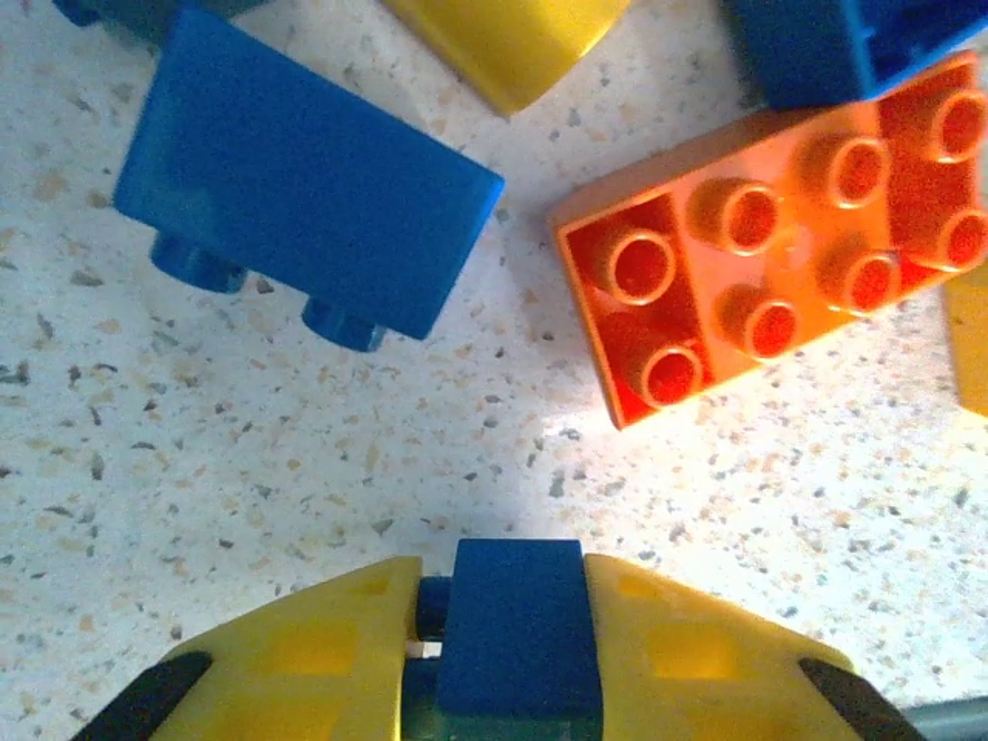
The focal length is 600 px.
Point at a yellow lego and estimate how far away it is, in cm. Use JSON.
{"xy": [513, 47], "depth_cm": 7.3}
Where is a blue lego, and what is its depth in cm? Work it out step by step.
Position in the image: (263, 169)
Opposite edges: (254, 269), (345, 92)
Span in pixels = sqrt((345 - 254)**2 + (269 - 92)**2) = 199 px
Actual span ~ 1.8 cm
Distance from the camera = focal length * actual span / span in pixels = 600 * 1.8 / 199 = 5.4 cm
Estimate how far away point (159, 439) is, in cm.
9.1
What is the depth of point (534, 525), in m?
0.112
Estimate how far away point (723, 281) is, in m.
0.083
